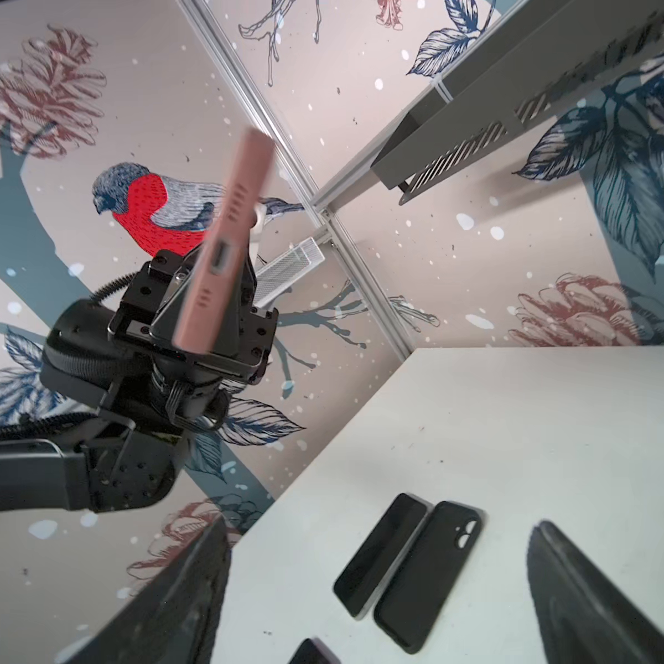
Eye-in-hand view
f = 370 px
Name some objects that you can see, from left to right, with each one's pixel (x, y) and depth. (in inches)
- black smartphone: [374, 562]; 18.6 in
- black smartphone: [408, 610]; 15.8 in

